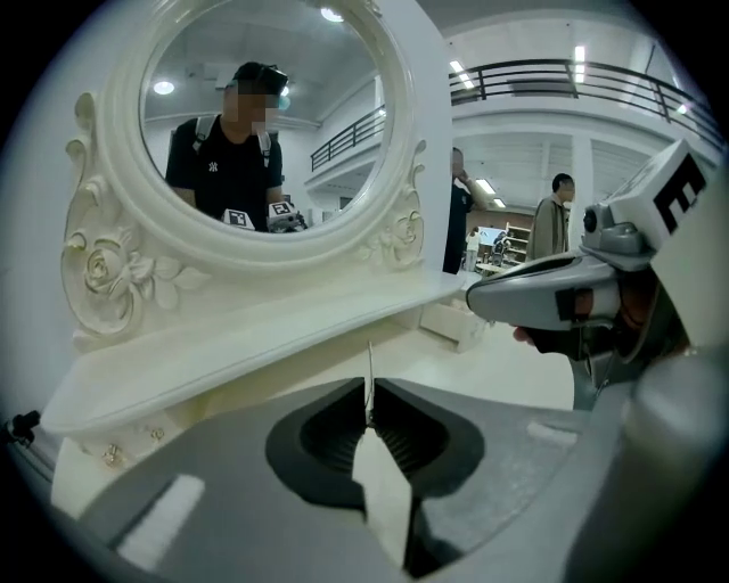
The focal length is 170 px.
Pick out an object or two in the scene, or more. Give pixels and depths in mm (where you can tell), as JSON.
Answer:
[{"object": "raised shelf", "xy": [228, 343], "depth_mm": 143}, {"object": "stick", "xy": [371, 378]}, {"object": "person", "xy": [555, 223]}]

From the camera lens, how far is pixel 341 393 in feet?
0.274

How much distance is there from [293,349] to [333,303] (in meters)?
0.103

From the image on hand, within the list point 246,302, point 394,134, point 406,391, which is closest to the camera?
point 406,391

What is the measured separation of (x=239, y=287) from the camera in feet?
0.662

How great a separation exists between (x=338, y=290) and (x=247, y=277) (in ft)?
0.482

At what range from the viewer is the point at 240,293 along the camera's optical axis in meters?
0.205

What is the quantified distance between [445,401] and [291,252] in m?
0.235

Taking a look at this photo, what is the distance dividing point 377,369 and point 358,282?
0.163 meters

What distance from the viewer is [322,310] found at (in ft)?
0.742

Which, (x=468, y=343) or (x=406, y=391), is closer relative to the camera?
(x=406, y=391)

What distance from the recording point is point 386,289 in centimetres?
31.0

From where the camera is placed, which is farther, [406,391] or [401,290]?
[401,290]

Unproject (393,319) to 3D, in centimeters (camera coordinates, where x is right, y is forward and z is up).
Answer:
(5.9, 37.1, -5.8)

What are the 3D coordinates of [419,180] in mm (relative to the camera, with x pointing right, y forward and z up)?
(127, 360, 270)

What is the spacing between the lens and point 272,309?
0.735 ft

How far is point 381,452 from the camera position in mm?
136

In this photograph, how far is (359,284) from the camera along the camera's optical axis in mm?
332
